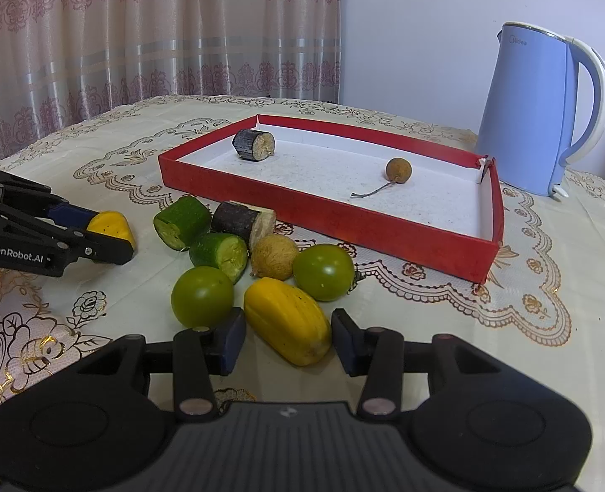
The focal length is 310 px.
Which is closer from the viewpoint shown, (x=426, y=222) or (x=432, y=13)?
(x=426, y=222)

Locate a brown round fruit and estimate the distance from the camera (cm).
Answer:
(398, 169), 30.1 cm

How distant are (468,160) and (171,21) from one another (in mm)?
1023

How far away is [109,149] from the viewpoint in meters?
0.42

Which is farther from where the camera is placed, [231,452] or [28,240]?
[28,240]

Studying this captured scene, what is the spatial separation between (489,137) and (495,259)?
24.4 cm

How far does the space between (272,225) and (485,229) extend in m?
0.18

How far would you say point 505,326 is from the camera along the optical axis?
0.548 ft

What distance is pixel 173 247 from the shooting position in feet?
0.71

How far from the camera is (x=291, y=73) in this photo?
120.3cm

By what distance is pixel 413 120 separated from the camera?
581 mm

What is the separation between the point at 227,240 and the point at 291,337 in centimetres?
7.3

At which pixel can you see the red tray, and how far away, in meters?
(339, 223), 0.224 meters

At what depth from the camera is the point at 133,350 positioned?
7.5 cm

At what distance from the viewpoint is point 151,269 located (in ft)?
0.66

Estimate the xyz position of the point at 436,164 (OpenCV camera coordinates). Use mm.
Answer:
(159, -95, 337)

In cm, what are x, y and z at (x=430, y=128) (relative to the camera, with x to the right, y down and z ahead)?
(25.1, -22.7, 54.1)

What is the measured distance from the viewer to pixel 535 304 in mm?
181
